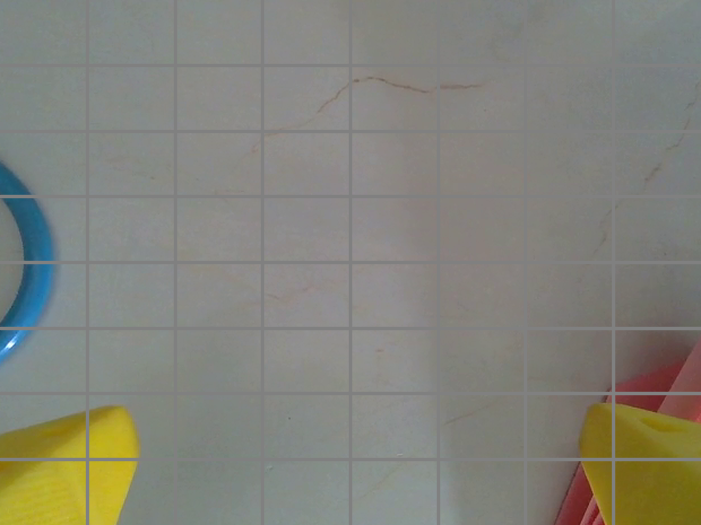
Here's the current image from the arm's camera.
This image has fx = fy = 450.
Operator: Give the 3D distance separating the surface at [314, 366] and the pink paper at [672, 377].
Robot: 198 millimeters.
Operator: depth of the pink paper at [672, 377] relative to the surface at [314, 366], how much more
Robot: 51 millimeters.
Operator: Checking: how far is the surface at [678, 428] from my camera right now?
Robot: 77 millimeters.
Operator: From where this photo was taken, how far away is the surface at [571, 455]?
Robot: 216 millimeters.
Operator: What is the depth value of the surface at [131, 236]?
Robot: 177 millimeters.
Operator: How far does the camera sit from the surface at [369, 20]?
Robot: 223 millimeters.
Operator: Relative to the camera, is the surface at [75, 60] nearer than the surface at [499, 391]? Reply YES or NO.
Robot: YES.
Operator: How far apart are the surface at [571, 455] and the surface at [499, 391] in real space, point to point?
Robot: 51 millimeters.
